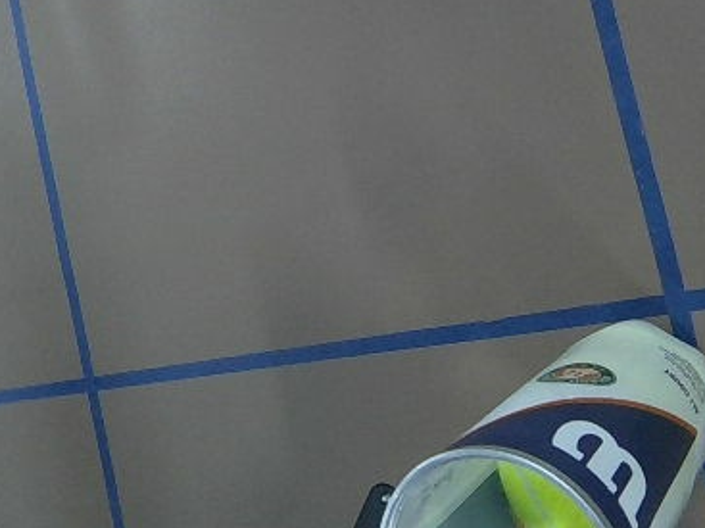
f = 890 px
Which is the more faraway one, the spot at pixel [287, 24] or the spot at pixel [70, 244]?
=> the spot at pixel [70, 244]
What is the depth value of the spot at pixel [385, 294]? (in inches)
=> around 20.0 inches
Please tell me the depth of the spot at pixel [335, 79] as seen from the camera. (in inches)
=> around 19.8 inches
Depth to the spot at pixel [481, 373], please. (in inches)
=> around 19.1 inches
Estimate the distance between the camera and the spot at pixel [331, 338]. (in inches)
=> around 20.9 inches
